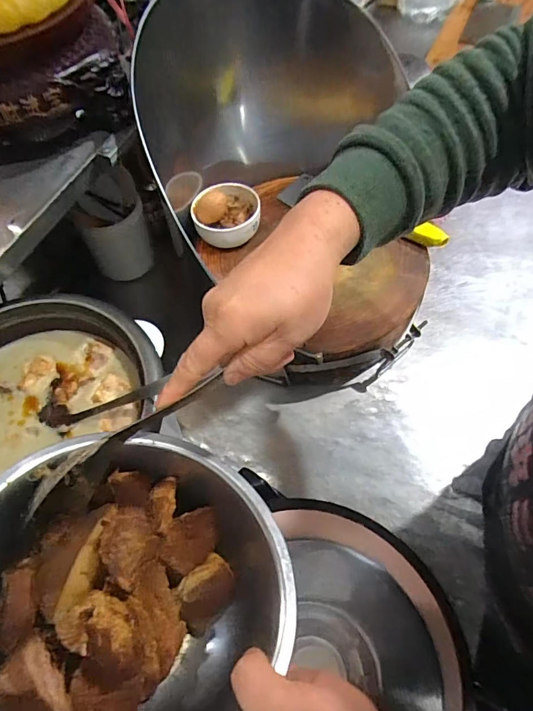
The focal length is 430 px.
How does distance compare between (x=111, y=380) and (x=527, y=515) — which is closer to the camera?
(x=527, y=515)

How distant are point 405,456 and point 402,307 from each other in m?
0.210

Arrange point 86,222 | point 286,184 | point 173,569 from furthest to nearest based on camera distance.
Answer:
1. point 286,184
2. point 86,222
3. point 173,569

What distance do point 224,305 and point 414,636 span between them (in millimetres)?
388

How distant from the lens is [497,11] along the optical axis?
1220 millimetres

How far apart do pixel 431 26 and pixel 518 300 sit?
90.1 cm

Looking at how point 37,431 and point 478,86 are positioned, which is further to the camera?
point 37,431

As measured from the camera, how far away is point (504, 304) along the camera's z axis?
746 mm

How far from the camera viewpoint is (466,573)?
1.751 ft

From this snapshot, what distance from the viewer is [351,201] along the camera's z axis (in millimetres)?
299

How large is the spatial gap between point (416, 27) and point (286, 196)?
2.673 feet

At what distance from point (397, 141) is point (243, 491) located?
0.274 meters

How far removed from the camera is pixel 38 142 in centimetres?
47.6

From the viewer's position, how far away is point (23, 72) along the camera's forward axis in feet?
1.375

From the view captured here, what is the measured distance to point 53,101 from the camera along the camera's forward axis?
1.454 feet

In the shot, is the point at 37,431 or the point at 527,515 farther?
the point at 37,431

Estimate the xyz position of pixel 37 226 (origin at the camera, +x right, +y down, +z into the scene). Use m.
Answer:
(-0.255, -0.140, 0.471)

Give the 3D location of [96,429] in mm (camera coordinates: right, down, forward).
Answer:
(-186, 82, 454)

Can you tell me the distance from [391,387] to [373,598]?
0.305m

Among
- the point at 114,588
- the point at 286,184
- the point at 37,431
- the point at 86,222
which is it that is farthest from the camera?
the point at 286,184

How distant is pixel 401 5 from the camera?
124.2 centimetres

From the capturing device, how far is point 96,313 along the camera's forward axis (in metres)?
0.474

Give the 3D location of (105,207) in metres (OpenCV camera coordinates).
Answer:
(-0.254, -0.227, 0.673)
